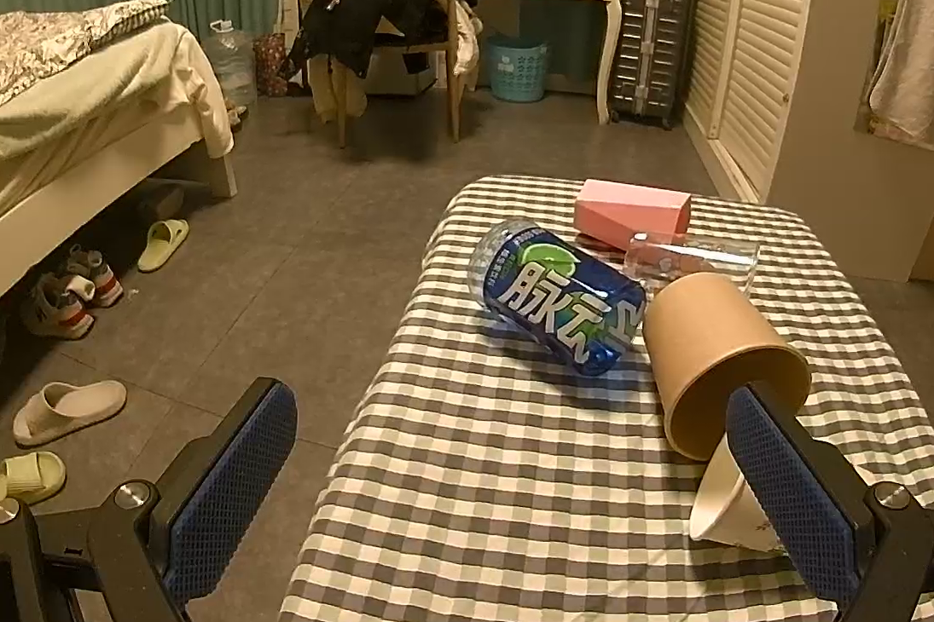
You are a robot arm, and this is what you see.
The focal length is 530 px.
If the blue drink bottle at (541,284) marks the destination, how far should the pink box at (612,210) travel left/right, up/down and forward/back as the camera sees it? 6.8 cm left, 5.0 cm down and 12.0 cm back.
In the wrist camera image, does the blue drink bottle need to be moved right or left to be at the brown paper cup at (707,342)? Right.
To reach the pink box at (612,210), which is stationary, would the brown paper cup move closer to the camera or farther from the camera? Farther.
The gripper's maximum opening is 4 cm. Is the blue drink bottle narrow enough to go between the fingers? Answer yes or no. No.
